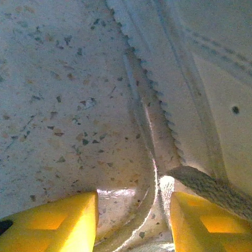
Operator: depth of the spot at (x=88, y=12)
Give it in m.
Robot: About 0.071 m from the camera.
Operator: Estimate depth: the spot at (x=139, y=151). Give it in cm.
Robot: It's roughly 9.2 cm from the lens.
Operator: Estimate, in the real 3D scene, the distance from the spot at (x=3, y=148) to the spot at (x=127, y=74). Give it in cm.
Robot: About 5.4 cm.
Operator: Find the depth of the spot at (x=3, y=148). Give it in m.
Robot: Approximately 0.076 m.
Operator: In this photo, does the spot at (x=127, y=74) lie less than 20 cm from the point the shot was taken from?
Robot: Yes
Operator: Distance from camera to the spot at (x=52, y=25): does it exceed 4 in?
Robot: No
